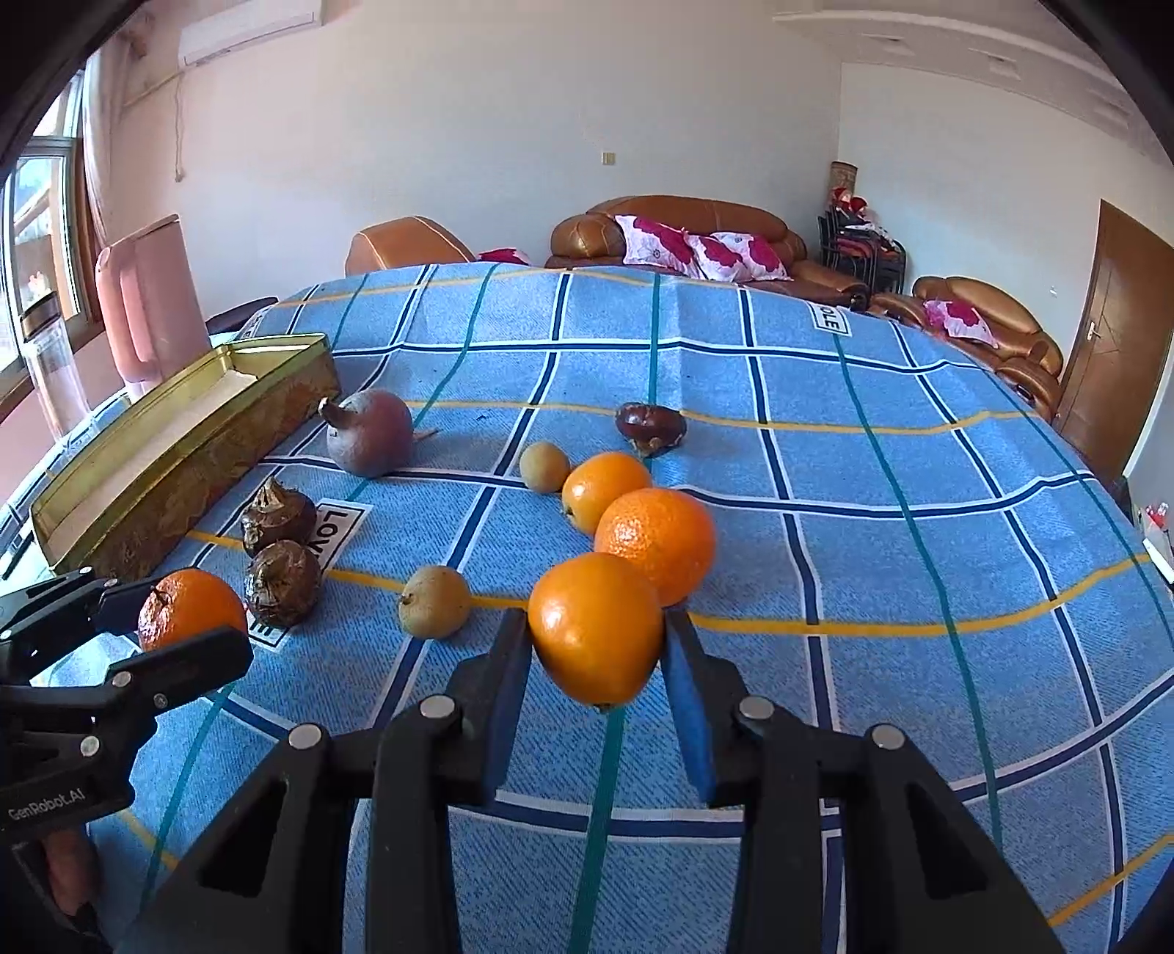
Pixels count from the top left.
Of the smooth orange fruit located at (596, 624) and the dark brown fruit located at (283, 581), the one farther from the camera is the dark brown fruit.
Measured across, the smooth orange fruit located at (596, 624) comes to 31 mm.
